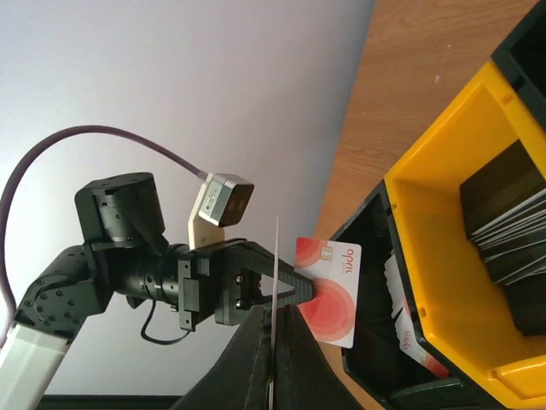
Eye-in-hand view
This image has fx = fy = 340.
<question>What is the distance between the camera and the spot at (206, 363) in cm?</question>
<answer>75.9 cm</answer>
<question>Distance of the spot at (379, 131) from the lens in cm?</question>
<answer>47.3 cm</answer>
<question>The spot at (508, 290): less than 32 cm from camera? Write 1 for yes and 0 for no.</question>
<answer>1</answer>
<question>Compute the depth of the spot at (155, 153) in camera coordinates. (Unit: cm)</question>
<answer>61.0 cm</answer>
<question>Depth reading at the spot at (101, 139) in cm?</question>
<answer>58.0 cm</answer>
